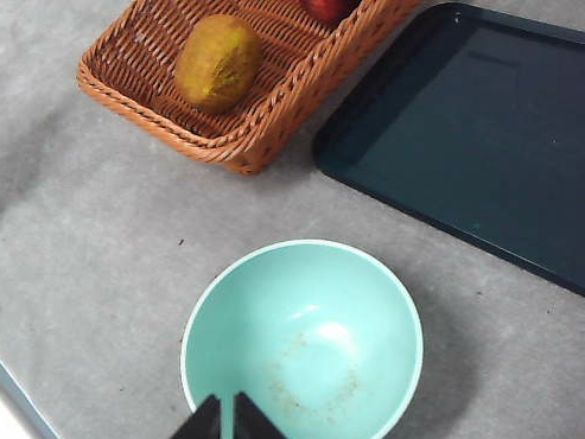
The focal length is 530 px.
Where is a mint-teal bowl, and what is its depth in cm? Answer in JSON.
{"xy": [307, 326], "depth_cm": 31.4}
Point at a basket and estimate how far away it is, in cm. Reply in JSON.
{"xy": [126, 68], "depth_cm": 43.8}
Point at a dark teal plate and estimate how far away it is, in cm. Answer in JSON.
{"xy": [466, 129], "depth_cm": 34.2}
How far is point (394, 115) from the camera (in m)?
0.367
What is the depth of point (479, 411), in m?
0.271
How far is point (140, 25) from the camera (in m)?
0.432
